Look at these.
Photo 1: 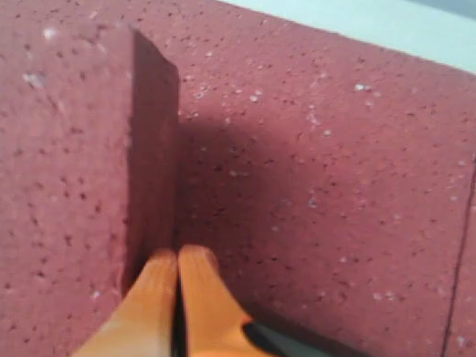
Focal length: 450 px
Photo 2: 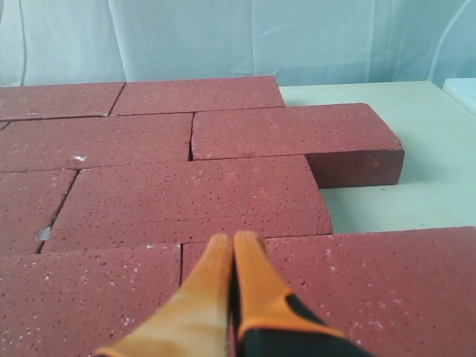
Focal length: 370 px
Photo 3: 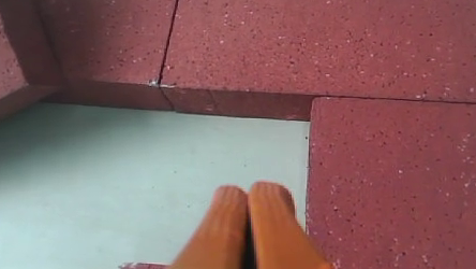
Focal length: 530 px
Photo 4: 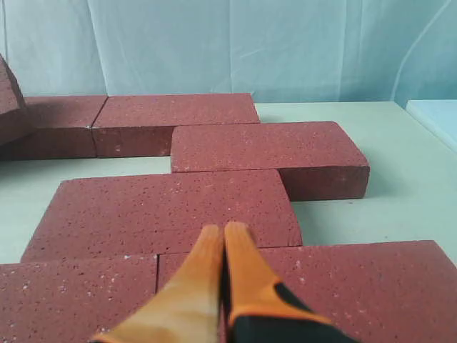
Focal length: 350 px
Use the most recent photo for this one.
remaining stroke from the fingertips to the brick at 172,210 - 19.8 centimetres
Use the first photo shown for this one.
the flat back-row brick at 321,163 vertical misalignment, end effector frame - Up 1.3 centimetres
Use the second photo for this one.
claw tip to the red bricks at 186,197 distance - 22.3 centimetres
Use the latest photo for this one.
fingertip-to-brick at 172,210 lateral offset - Left 5.0 centimetres
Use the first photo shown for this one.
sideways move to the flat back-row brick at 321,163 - Right 5.2 centimetres
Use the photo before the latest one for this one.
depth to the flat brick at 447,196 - 32.1 centimetres
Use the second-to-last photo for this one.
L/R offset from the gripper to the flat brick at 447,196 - Right 12.0 centimetres
